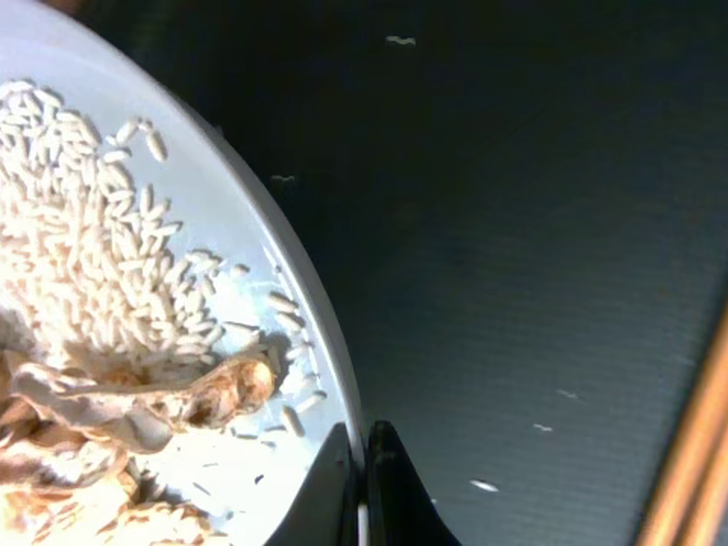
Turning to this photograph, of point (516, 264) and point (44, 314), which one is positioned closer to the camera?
point (44, 314)

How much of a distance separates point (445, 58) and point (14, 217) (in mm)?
154

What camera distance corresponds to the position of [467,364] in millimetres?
199

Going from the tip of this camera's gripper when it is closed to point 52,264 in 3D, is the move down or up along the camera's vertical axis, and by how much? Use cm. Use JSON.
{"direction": "up", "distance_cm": 3.6}

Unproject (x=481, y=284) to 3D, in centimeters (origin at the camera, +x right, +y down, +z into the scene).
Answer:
(4.7, 0.5, 19.6)

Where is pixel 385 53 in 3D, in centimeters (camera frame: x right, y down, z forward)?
(0.9, -8.6, 19.3)

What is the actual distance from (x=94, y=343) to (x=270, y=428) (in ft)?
0.17

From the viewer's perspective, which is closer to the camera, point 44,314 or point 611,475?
point 44,314

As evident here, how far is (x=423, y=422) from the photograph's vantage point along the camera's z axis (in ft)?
0.67

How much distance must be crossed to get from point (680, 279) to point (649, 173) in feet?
0.14

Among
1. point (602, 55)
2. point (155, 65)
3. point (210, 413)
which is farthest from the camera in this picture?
point (155, 65)

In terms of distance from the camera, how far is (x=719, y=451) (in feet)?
0.61

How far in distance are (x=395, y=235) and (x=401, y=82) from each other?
0.197ft

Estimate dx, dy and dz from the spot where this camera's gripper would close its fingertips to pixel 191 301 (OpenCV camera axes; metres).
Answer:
(-0.043, -0.027, 0.028)

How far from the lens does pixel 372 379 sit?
0.20 metres

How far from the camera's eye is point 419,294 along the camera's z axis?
0.654 ft

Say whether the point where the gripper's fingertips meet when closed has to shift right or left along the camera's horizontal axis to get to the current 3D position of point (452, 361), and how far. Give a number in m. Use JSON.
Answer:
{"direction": "right", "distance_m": 0.036}

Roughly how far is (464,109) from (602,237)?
0.07 m

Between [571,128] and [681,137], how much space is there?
4.0 cm

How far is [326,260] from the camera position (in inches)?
8.03

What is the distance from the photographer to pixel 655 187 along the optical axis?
0.18 m

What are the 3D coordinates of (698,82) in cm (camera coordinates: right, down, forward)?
(12.3, -7.0, 17.8)

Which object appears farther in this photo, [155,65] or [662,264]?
[155,65]

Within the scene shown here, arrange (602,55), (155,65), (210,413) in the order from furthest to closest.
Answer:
1. (155,65)
2. (602,55)
3. (210,413)

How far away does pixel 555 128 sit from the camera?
0.19 metres

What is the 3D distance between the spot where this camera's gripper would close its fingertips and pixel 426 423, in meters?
0.12

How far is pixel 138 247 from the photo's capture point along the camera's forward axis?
124 millimetres
